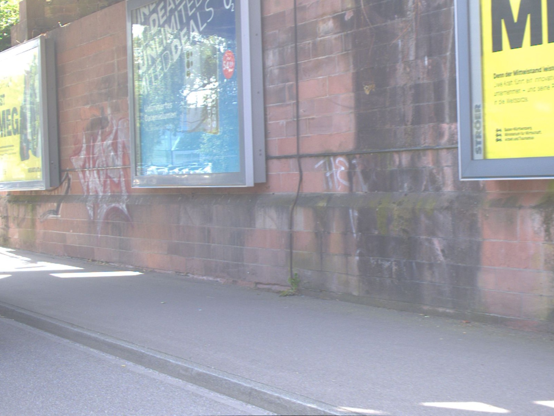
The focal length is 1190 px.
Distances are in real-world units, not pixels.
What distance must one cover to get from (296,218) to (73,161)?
8.19 metres

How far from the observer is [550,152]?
969 centimetres

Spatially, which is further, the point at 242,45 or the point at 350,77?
the point at 242,45

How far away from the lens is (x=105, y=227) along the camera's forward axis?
63.6ft

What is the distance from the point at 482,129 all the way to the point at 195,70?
244 inches

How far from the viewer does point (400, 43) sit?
39.5ft

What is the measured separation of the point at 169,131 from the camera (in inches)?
650

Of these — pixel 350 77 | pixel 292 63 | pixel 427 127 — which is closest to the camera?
pixel 427 127

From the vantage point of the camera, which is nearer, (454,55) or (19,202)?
(454,55)

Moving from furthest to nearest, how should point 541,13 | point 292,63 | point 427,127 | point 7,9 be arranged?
1. point 7,9
2. point 292,63
3. point 427,127
4. point 541,13

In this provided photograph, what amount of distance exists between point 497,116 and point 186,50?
21.7 feet

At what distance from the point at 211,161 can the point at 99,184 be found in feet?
16.2

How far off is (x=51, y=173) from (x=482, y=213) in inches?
511

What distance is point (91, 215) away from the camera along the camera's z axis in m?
20.0

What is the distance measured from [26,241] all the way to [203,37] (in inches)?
367

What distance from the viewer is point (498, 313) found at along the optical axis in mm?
10579

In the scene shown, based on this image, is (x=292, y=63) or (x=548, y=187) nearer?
(x=548, y=187)

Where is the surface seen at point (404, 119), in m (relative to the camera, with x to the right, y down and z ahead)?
(1.28, -0.88, 11.91)

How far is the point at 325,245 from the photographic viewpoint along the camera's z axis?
13228 mm

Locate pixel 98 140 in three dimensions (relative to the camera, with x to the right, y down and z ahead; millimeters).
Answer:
(-2981, -1117, 19877)

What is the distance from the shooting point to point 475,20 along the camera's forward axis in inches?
409

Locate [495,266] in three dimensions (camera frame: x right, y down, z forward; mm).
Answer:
(1959, 518, 10637)

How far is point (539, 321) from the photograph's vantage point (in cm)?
1014
